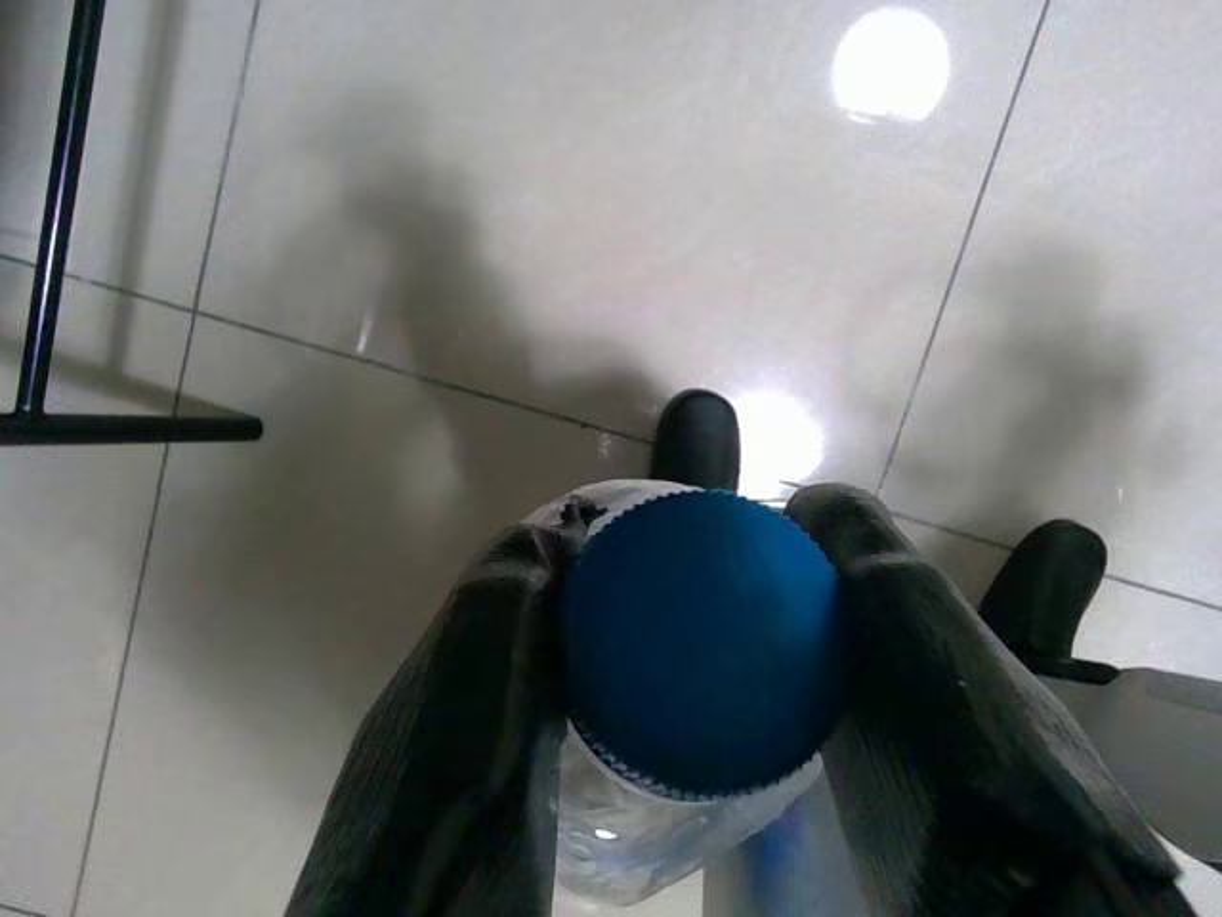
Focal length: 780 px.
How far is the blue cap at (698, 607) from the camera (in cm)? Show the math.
Actual size ≈ 2.9 cm
Opposite edges: (689, 491), (715, 796)
Apparent size = √((715 − 689)² + (796 − 491)²) = 306 px
Distance from the camera = focal length × actual size ÷ apparent size = 780 × 2.9 ÷ 306 = 7.4 cm
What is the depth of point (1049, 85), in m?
0.551
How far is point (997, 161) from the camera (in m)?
0.563
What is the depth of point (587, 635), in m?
0.074
